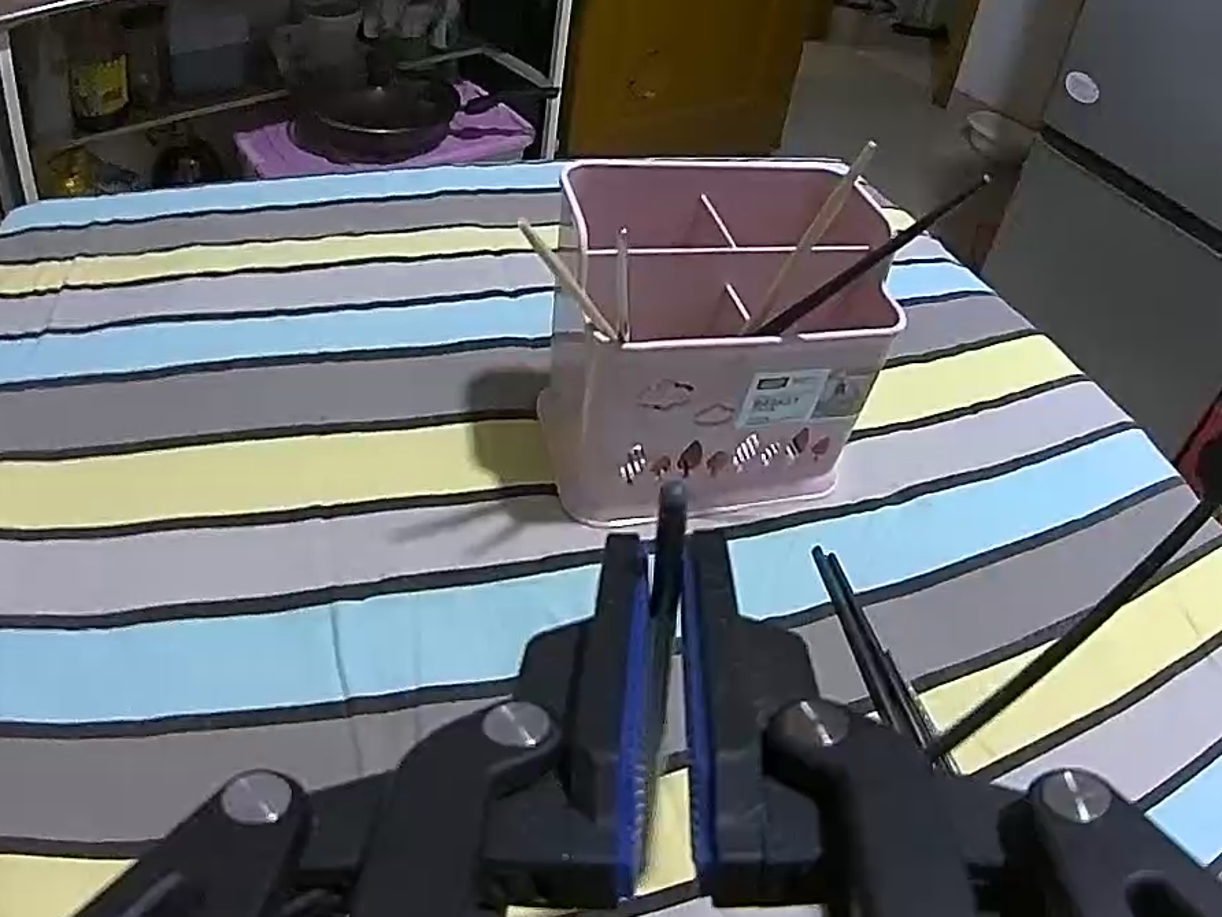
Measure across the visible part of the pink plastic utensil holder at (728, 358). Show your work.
Actual size ~ 17.4 cm
Edges: (723, 158), (723, 513)
Size in the image = 513 - 158 = 355 px
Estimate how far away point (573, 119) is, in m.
1.813
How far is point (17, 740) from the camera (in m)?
0.236
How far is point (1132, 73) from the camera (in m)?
1.109
